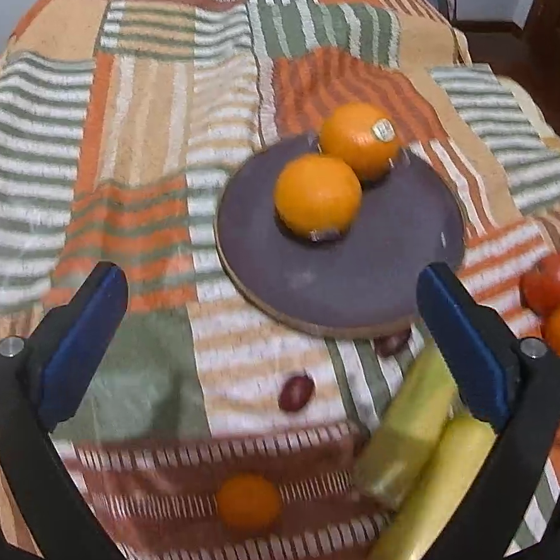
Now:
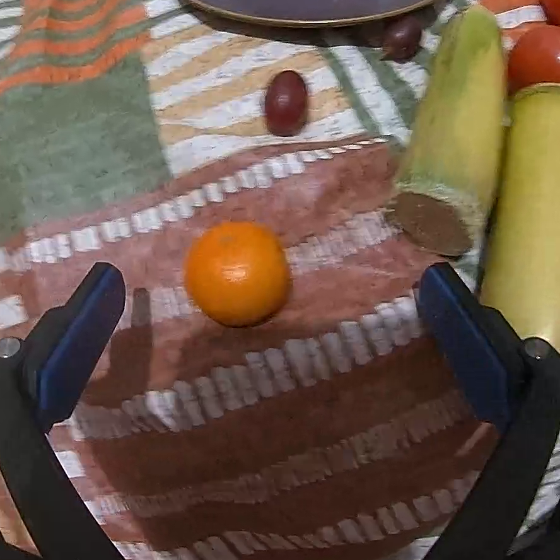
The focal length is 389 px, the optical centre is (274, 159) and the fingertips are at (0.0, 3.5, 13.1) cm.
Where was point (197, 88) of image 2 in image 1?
[231, 360]
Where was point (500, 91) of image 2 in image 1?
[443, 414]
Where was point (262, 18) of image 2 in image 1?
[290, 320]
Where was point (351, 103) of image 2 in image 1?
[342, 396]
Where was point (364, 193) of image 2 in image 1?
[335, 462]
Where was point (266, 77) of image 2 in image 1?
[285, 370]
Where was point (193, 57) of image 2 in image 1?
[230, 331]
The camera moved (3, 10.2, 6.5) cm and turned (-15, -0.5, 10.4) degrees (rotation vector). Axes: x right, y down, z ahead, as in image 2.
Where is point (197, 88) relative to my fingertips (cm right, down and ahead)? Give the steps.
Match in image 1: (231, 360)
Lens distortion: too large to triangulate
Depth by eye ≈ 18.1 cm
Right of the camera ≈ -3.7 cm
Down from the camera ≈ -3.4 cm
Offset = (right, down, depth) − fingertips = (-3.7, -3.4, 18.1) − (0.0, 3.5, 13.1) = (-3.7, -6.9, 5.0) cm
Would closing now pinch that exact spot? no
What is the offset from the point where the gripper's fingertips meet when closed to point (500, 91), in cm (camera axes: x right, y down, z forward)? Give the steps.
Match in image 1: (443, 414)
Lens distortion: too large to triangulate
Depth by eye ≈ 13.1 cm
Right of the camera ≈ 8.8 cm
Down from the camera ≈ -2.6 cm
Offset = (right, down, depth) − fingertips = (8.8, -2.6, 13.1) − (0.0, 3.5, 13.1) = (8.8, -6.1, 0.0) cm
Would closing now pinch that exact spot? no
